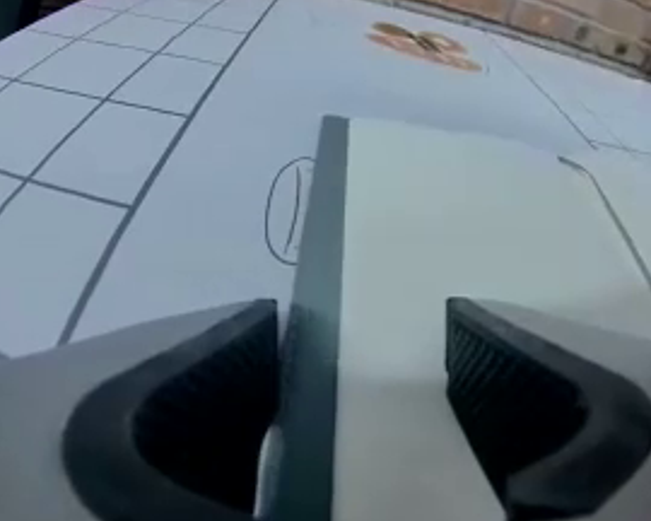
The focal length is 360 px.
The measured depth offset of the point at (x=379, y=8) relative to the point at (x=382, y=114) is 17.7 cm.
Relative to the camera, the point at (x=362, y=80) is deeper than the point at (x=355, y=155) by 5.9 cm.
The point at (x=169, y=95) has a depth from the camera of 18.7 cm.
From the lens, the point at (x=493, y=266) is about 14.5 cm away.
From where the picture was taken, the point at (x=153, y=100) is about 18.1 cm away.
